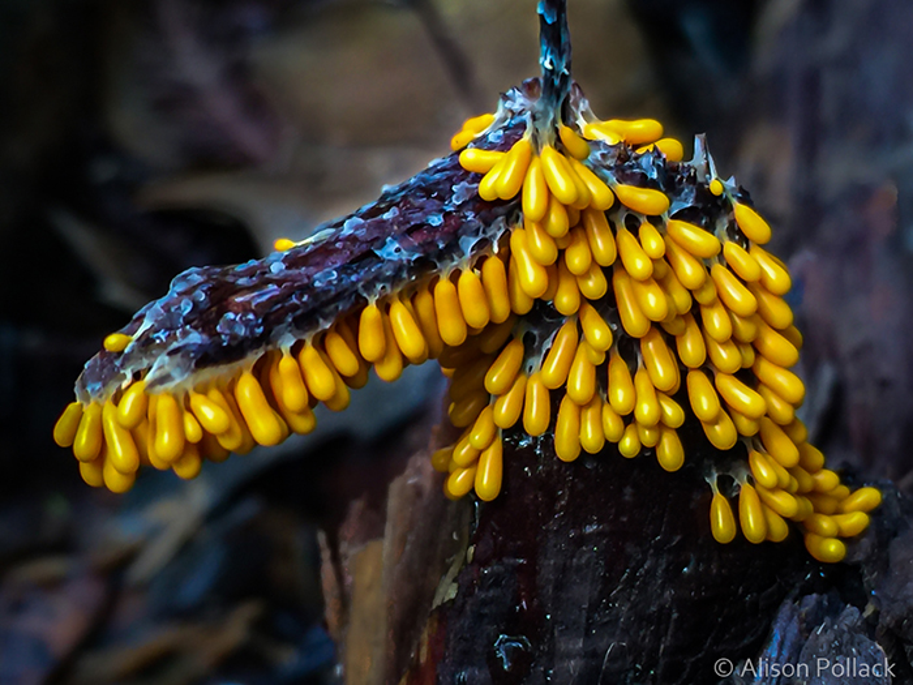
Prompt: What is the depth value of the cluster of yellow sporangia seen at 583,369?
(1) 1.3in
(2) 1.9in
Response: (1) 1.3in

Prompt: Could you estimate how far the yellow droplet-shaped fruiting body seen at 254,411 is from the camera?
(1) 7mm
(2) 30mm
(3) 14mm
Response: (2) 30mm

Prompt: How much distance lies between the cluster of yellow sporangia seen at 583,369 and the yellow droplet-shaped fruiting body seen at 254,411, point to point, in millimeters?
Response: 9mm

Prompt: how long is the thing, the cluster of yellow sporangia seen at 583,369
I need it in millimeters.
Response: 20mm

